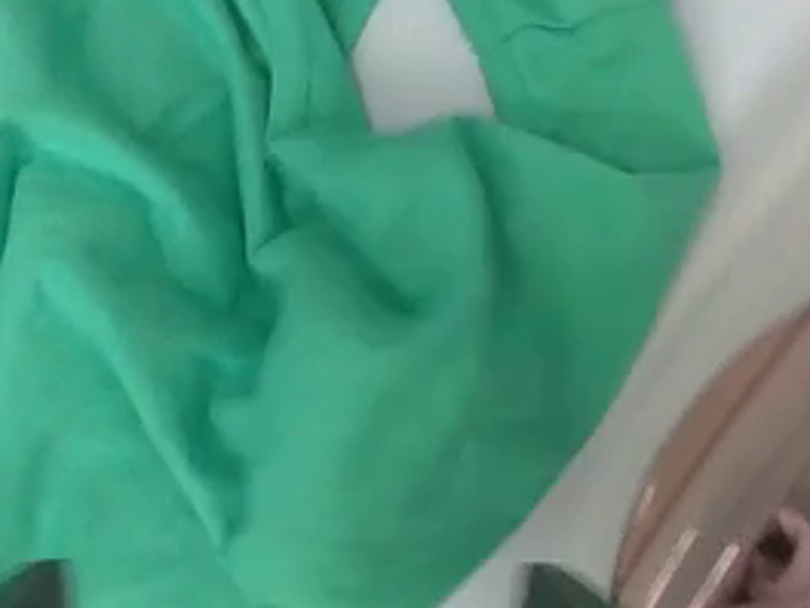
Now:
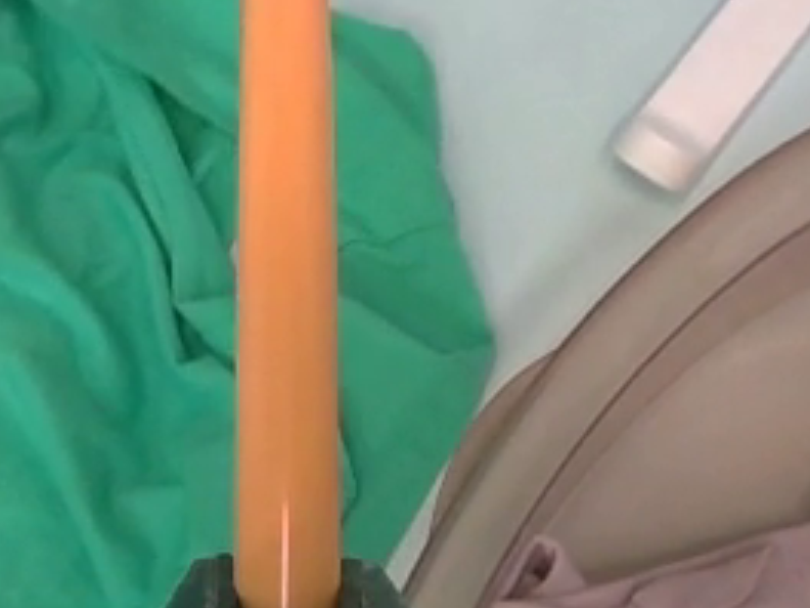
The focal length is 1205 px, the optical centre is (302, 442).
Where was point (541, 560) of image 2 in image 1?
[780, 538]
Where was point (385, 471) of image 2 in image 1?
[567, 361]
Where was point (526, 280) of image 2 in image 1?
[772, 65]
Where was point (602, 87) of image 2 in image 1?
out of view
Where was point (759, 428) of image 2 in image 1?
out of view
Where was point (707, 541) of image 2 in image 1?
out of view
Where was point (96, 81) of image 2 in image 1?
out of view
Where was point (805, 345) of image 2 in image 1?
out of view
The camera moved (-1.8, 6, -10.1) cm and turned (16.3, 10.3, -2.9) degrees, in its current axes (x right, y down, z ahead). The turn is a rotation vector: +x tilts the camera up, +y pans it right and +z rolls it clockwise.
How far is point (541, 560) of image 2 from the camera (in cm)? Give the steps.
In image 1: (780, 538)
Lens distortion: small
With the camera's turn undone = (780, 538) rotated by (-16.3, -10.3, 2.9) degrees = (551, 906)
Parallax in y = 906 - 560 = 346 px
Pixels from centre = 906 - 442 = 464 px
Depth = (focal length · move down - pixels from centre · move ahead) / parallax = (1205 · 6 - 464 · (-10.1)) / 346 = (7230 - (-4686.4)) / 346 = 11916.4 / 346 = 34.4 cm
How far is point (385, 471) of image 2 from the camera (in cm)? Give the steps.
In image 1: (567, 361)
Lens distortion: small
With the camera's turn undone = (567, 361) rotated by (-16.3, -10.3, 2.9) degrees = (343, 715)
Parallax in y = 715 - 471 = 244 px
Pixels from centre = 715 - 442 = 273 px
Depth = (focal length · move down - pixels from centre · move ahead) / parallax = (1205 · 6 - 273 · (-10.1)) / 244 = (7230 - (-2757.3)) / 244 = 9987.3 / 244 = 40.9 cm
